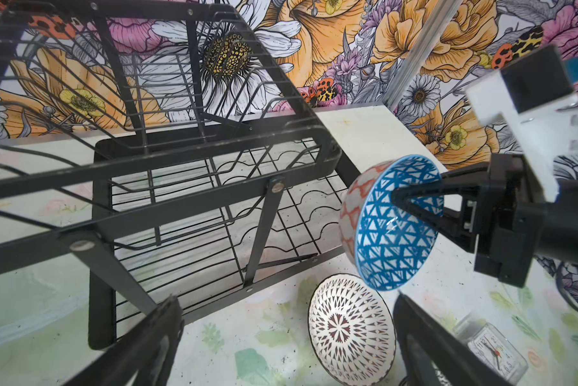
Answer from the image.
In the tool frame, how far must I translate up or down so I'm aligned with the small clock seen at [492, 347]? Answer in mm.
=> The TCP, moving up or down in the gripper's frame to center on the small clock seen at [492, 347], needs to go 254 mm down.
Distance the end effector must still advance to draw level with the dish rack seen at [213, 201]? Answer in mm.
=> The approach-axis offset between the TCP and the dish rack seen at [213, 201] is 42 mm.
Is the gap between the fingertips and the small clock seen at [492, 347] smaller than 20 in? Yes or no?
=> yes
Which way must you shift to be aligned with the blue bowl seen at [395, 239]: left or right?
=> To center on the blue bowl seen at [395, 239], the arm must translate right.
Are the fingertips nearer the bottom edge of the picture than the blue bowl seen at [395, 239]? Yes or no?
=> Yes.
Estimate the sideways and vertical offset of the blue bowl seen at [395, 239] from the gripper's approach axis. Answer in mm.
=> To center the blue bowl seen at [395, 239] on the tool axis, the gripper moves 119 mm to the right and 66 mm down.
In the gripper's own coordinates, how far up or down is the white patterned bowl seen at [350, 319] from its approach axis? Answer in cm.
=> In the tool frame, the vertical correction needed to align with the white patterned bowl seen at [350, 319] is 21.8 cm down.
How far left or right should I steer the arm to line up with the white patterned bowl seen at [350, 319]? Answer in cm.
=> In the left-right direction, the white patterned bowl seen at [350, 319] is displaced from the claw by 9.4 cm to the right.
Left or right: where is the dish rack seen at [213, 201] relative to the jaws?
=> To center on the dish rack seen at [213, 201], the arm must translate left.
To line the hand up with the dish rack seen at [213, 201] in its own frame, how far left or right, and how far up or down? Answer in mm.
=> The alignment correction needed for the dish rack seen at [213, 201] in the gripper frame is 40 mm to the left and 27 mm up.
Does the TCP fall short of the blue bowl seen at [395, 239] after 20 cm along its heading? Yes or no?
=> no
